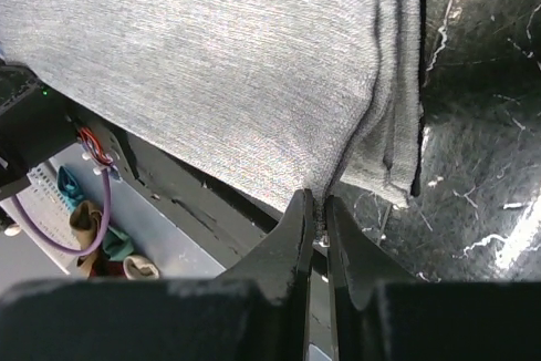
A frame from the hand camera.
remaining stroke from the fingertips to the grey cloth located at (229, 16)	62 mm
lateral correction for the grey cloth	left 35 mm
